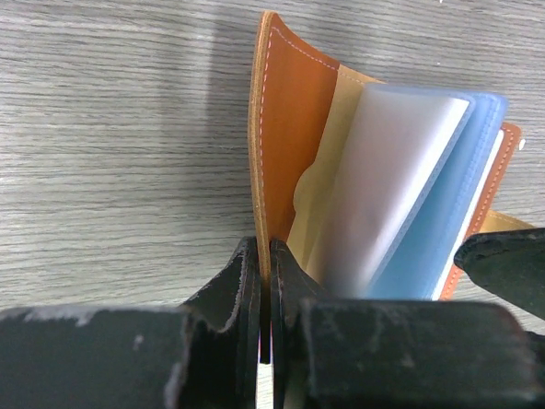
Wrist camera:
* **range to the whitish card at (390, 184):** 0.12 metres
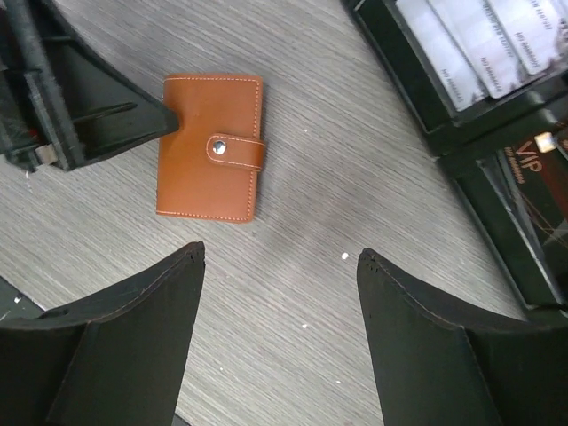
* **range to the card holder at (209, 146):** 0.24 metres
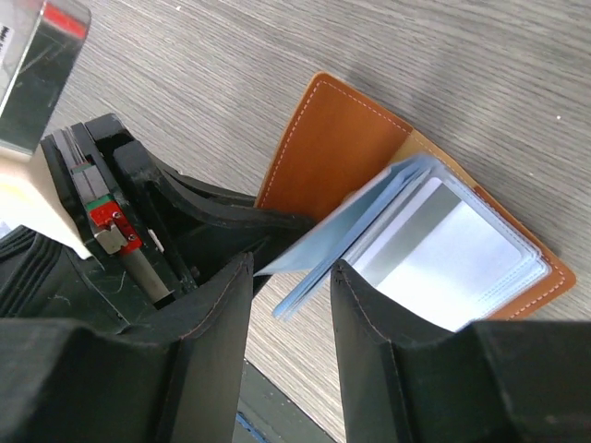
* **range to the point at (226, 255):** 0.17 metres
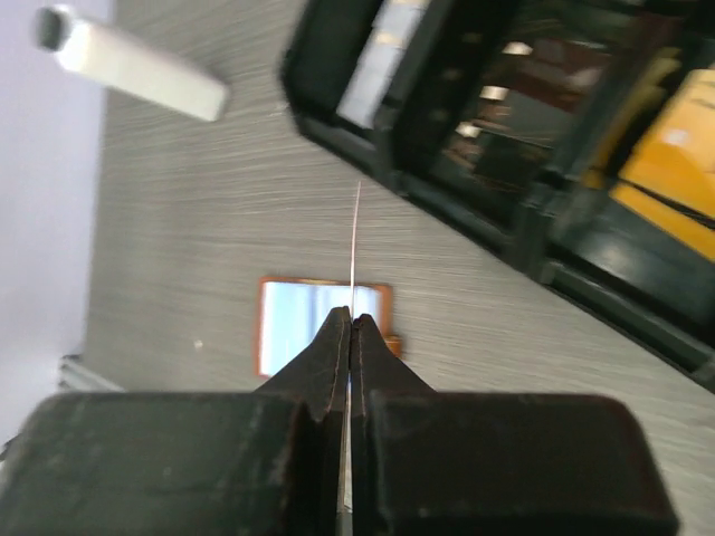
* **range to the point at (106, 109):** 0.70 metres
